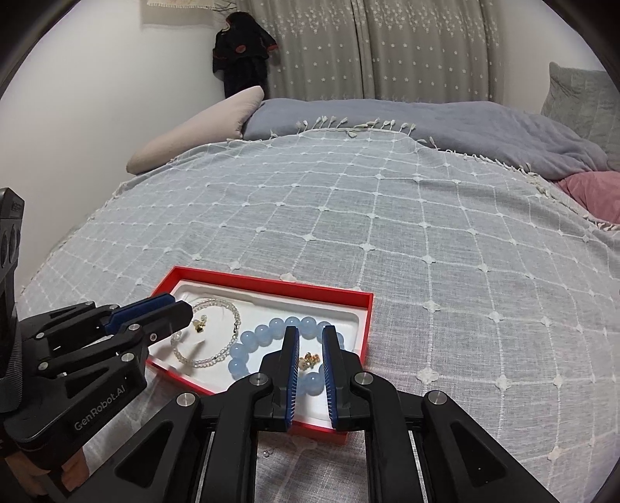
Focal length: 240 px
> What's the depth to pixel column 127, row 199 in cm? Roughly is fine. Leave out the unit.
56
> Find the distance between pixel column 127, row 199 and pixel column 413, row 86. (in cm) Roughly is fine. Leave out the unit.
221
> Camera distance of pixel column 486, row 210 in cm? Roughly is fine. Leave out the unit.
30
> Is pixel column 125, row 194 out past 100 cm from the camera? (Y/N)
N.
> the depth at pixel column 356, row 338 in cm? Roughly is fine. Leave out the unit.
15
> Who's farther from the camera here, pixel column 321, row 137 or pixel column 272, row 267?
pixel column 321, row 137
> Under 90 cm from the camera, pixel column 413, row 86? (Y/N)
N.
> How far from pixel column 272, row 267 is pixel column 321, row 137 in cm? Roughly is fine. Leave out the unit.
55
